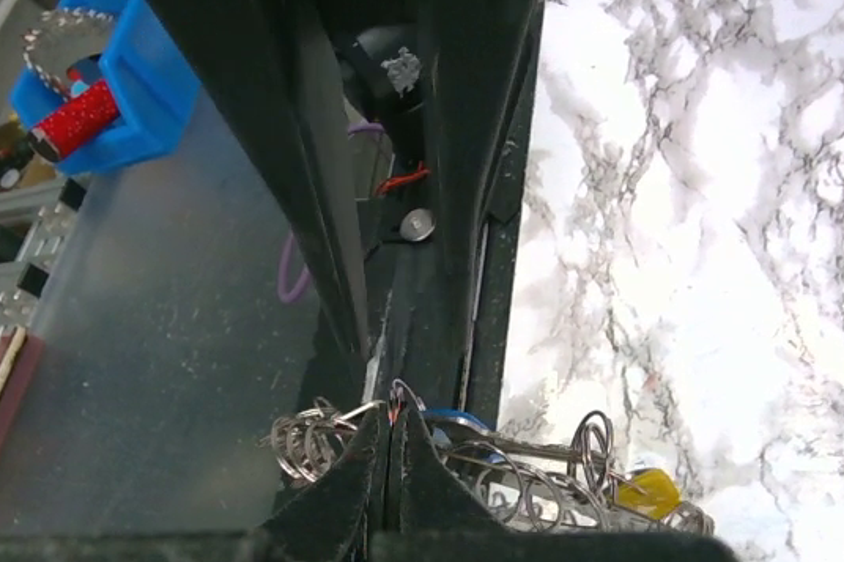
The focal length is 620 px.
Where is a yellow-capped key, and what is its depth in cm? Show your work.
Pixel: (649, 493)
Edge pixels: (631, 475), (663, 516)
Size in pixels = √((663 − 631)² + (516 − 475)²) = 52 px
Actual size ≈ 2.6 cm
Distance from the camera = focal length × actual size ÷ size in pixels = 620 × 2.6 ÷ 52 = 31.0 cm
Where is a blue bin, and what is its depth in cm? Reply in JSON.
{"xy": [153, 84], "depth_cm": 65.1}
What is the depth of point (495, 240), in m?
0.46
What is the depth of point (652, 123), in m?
0.44
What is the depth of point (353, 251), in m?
0.14
